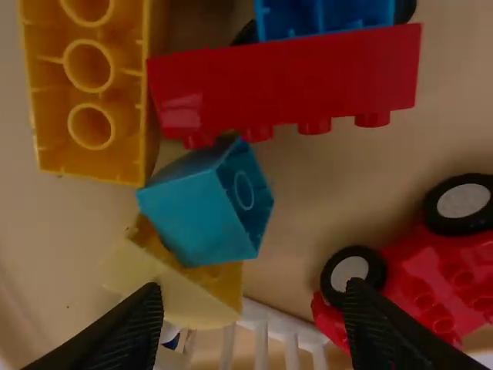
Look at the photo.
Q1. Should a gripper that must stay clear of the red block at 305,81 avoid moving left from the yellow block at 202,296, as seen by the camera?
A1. no

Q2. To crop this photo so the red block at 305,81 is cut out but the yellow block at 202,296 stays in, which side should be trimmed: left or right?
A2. right

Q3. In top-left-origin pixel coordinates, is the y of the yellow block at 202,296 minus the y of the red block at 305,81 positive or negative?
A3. positive

